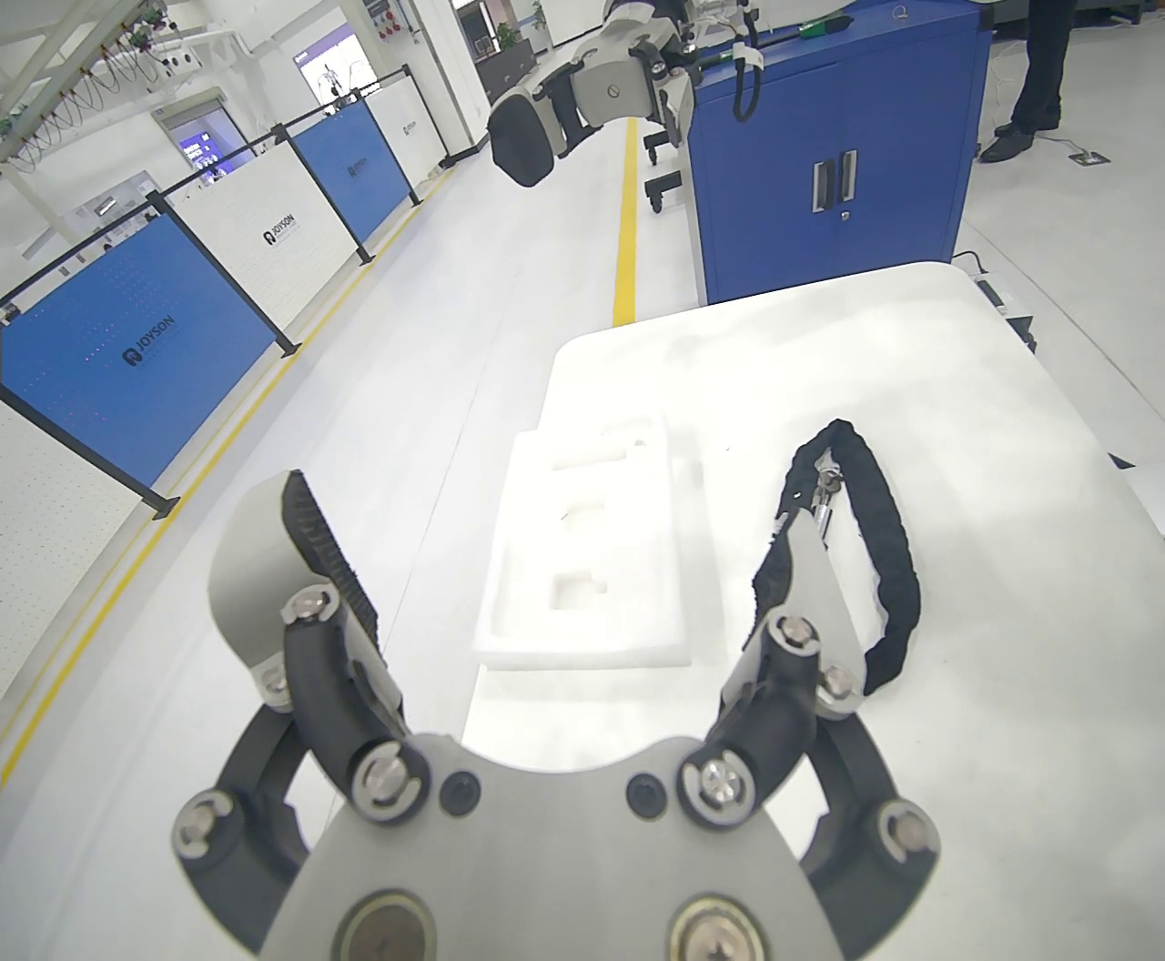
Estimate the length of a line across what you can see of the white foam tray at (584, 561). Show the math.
Physical size ~ 19.9 cm
Edges: (490, 558), (677, 539)
Size in pixels = sqrt((677 - 490)**2 + (558 - 539)**2) = 188 px
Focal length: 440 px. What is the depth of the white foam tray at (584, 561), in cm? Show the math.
Distance from the camera = focal length * physical size / size in pixels = 440 * 19.9 / 188 = 46.6 cm
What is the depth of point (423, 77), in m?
4.568
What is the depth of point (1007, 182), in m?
1.661
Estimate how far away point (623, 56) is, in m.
0.263
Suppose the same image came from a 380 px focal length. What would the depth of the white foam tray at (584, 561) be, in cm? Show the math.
Distance from the camera = focal length * physical size / size in pixels = 380 * 19.9 / 188 = 40.2 cm
